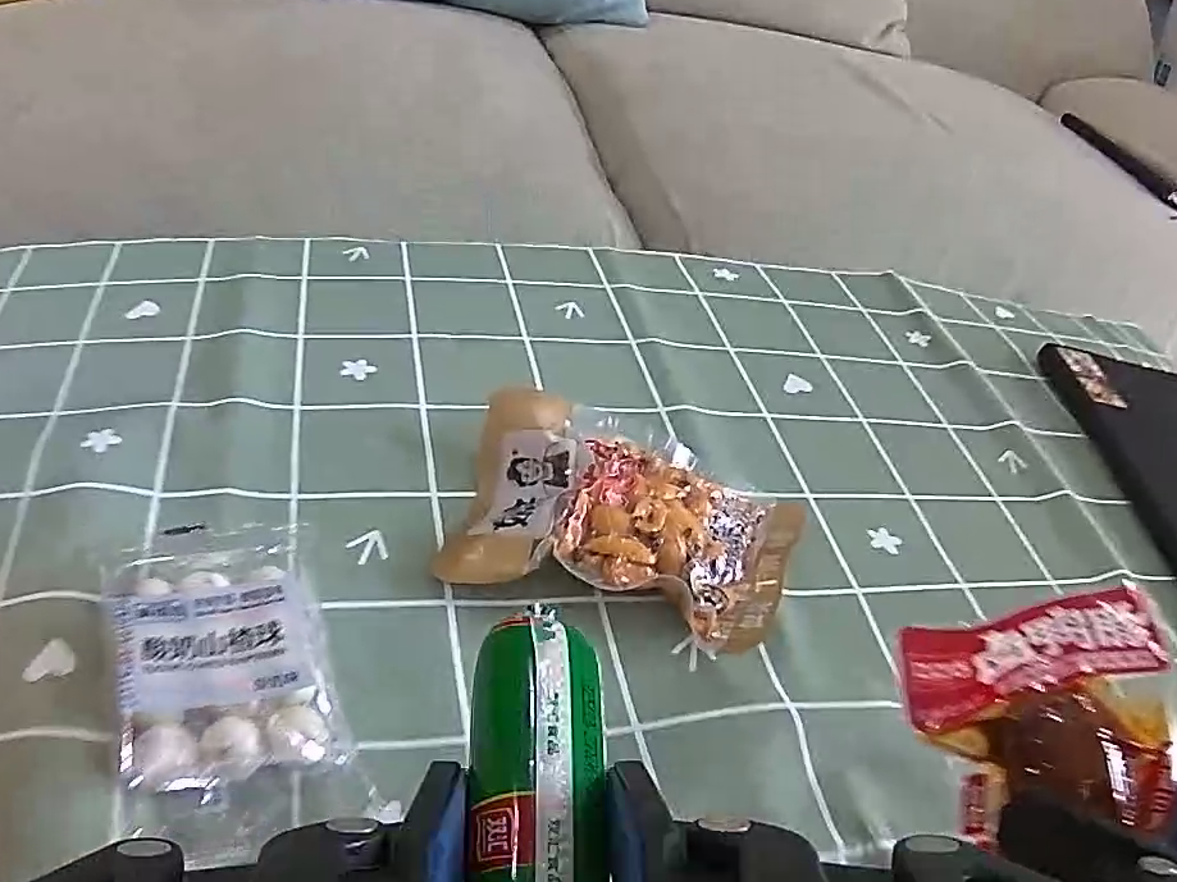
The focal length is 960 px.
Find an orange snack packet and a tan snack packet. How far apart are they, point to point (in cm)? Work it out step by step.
Orange snack packet: at (666, 538), depth ≈ 28.8 cm
Tan snack packet: at (512, 493), depth ≈ 30.5 cm
Offset across the image ≈ 4.9 cm
Depth offset = 30.5 - 28.8 = 1.7 cm
Total distance = √(offset across the image² + depth offset²) = √(4.9² + 1.7²) = 5.2 cm
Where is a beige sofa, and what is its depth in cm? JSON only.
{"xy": [288, 128], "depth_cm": 51.7}
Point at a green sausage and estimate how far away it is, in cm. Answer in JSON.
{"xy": [541, 832], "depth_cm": 13.2}
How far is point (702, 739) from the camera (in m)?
0.264
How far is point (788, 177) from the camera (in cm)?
58.1
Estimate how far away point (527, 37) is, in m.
0.736
